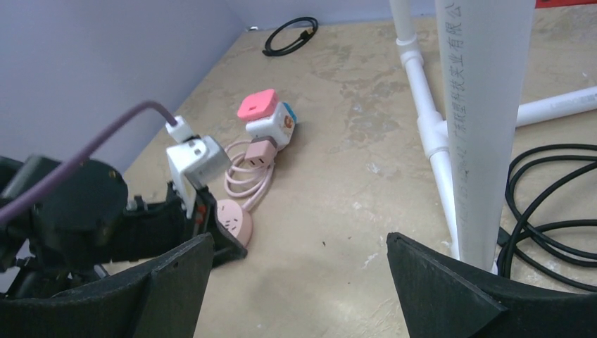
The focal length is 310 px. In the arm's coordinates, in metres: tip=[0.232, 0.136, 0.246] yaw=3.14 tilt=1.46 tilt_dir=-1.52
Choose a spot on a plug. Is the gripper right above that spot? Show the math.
Plug: pixel (260, 154)
Where the gripper would land: (402, 318)
Offset right in the picture ≈ -0.164 m
Offset up in the picture ≈ 0.243 m
Picture right, in the arm's axes = (cos(yaw), sin(yaw)) = (cos(3.14), sin(3.14)) = (-1.000, 0.002)
Picture up, in the arm's axes = (-sin(yaw), cos(yaw)) = (-0.002, -1.000)
Move = offset right * picture right + offset up * picture up = -0.164 * (-1.000, 0.002) + 0.243 * (-0.002, -1.000) = (0.164, -0.243) m
New position = tip + move = (0.232, 0.136) + (0.164, -0.243) = (0.396, -0.107) m
Distance to move = sqrt(0.164^2 + (-0.243)^2) = 0.293 m
Lined up (within 0.02 m)? 0.293 >= 0.02, so no
